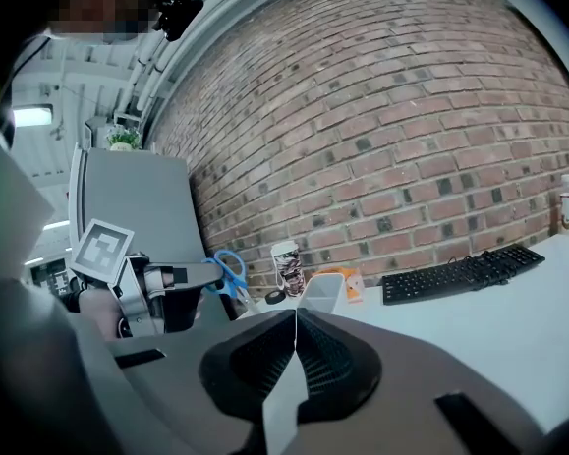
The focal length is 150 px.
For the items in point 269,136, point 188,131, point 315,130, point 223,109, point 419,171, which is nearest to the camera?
point 419,171

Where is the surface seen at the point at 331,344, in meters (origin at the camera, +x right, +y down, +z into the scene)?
(0.023, 0.060, 0.061)

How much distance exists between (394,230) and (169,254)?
81.6 centimetres

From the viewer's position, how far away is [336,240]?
43.0 centimetres

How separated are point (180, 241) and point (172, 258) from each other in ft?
0.29

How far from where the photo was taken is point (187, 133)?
801 mm

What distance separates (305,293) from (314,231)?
0.671 feet

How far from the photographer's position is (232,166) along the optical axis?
613 mm

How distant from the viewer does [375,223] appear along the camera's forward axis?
0.37 metres

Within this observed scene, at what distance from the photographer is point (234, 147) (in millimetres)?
596

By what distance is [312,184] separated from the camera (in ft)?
1.47

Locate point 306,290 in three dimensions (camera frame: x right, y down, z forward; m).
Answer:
(0.050, 0.150, 0.332)

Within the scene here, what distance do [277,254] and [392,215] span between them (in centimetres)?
34.5

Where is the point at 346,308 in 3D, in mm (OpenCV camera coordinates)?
(141, 186, 296)

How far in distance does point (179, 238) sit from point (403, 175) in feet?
2.80

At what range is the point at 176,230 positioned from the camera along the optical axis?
1.954 ft

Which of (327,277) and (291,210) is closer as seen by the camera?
(327,277)

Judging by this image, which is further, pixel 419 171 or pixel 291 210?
pixel 291 210

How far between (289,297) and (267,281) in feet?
0.52

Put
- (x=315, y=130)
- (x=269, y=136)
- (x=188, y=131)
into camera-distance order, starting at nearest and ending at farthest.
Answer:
(x=315, y=130), (x=269, y=136), (x=188, y=131)

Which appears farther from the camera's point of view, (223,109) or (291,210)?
(223,109)

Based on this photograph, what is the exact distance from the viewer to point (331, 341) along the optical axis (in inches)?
2.42

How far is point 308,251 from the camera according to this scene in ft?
1.59
